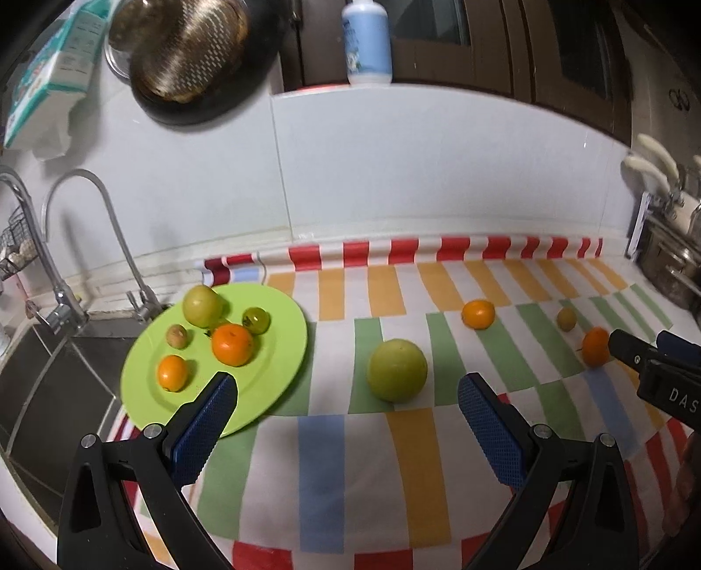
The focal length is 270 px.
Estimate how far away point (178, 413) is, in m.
0.071
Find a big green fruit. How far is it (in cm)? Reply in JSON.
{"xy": [397, 371], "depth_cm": 18.7}
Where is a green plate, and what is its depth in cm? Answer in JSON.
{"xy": [281, 373], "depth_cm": 21.7}
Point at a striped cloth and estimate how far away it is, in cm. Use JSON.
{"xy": [333, 465], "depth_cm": 16.4}
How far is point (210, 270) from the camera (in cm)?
37.5
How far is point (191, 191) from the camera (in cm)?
32.0
